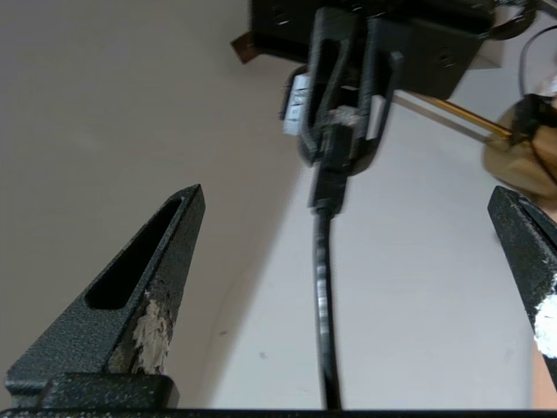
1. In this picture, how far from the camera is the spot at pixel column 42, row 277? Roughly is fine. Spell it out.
Thirty-four centimetres.
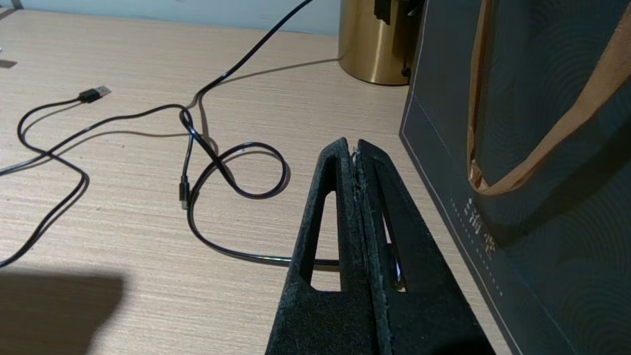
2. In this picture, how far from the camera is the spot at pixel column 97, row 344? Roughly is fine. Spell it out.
Thirty centimetres.
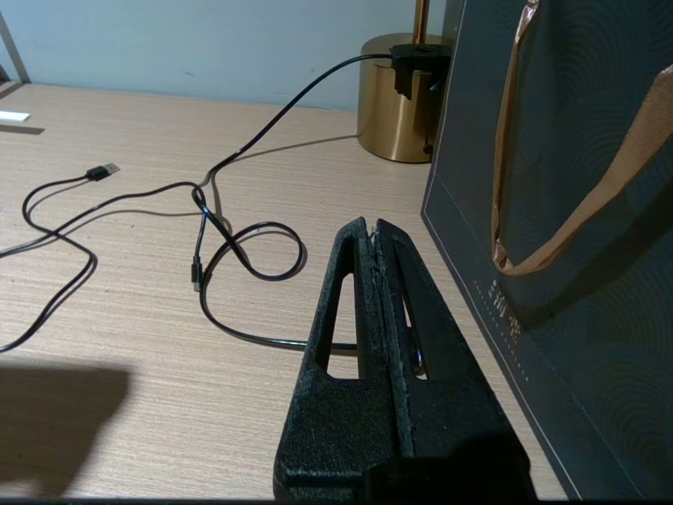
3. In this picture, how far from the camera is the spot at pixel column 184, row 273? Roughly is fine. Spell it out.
Forty-one centimetres.
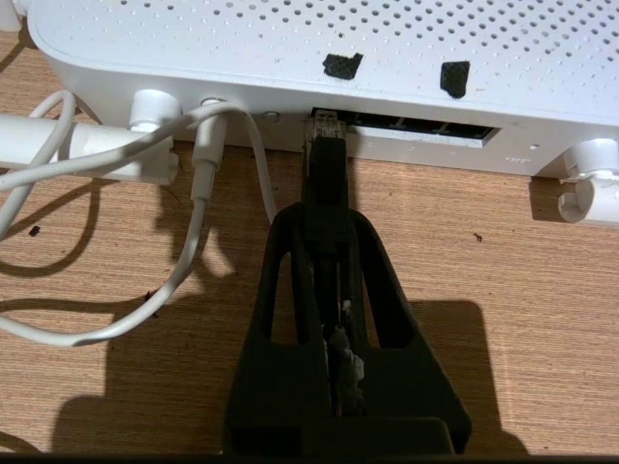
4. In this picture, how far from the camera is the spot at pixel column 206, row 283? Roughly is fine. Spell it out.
Thirteen centimetres.
